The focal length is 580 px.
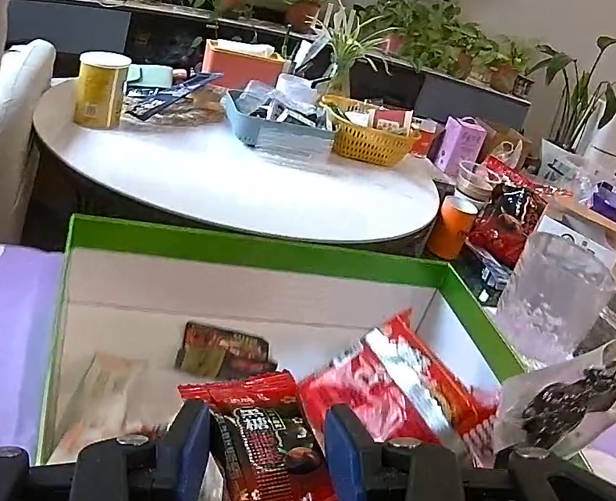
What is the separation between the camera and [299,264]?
1.331 feet

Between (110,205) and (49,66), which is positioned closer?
(110,205)

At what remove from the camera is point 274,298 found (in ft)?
1.350

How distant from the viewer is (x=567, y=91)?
2.950 meters

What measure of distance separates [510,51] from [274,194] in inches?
95.49

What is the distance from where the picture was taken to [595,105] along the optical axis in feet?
9.509

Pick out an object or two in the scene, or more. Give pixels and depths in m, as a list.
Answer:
- red snack packet (273, 461): 0.142 m
- green box (263, 245): 0.391 m

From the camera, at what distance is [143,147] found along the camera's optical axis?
89.9 centimetres

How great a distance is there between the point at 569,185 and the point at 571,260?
7.723 ft

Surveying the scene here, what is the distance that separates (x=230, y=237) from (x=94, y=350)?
11.5 cm

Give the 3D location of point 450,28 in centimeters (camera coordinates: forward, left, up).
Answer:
(261.4, -69.1, 106.2)

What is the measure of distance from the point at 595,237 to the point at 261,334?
64.6cm

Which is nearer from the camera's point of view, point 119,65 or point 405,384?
point 405,384

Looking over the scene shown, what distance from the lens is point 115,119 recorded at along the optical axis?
3.050 feet

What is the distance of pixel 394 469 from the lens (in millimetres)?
102

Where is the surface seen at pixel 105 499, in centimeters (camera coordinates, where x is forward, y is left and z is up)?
(7.7, 2.9, -3.6)

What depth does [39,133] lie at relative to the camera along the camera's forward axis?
0.846 m

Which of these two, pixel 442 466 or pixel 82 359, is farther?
pixel 82 359
